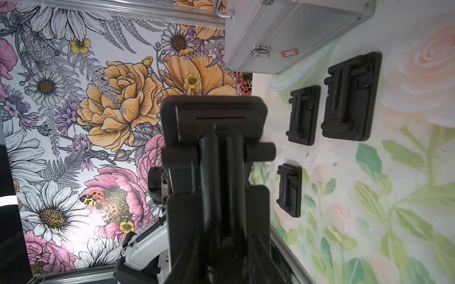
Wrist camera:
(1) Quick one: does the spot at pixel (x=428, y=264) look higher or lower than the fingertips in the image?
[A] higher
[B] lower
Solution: B
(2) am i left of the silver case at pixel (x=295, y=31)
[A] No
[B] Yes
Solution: B
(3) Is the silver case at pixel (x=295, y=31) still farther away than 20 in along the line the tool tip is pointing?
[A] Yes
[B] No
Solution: B
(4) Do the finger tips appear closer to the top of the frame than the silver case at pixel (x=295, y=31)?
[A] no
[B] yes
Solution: A
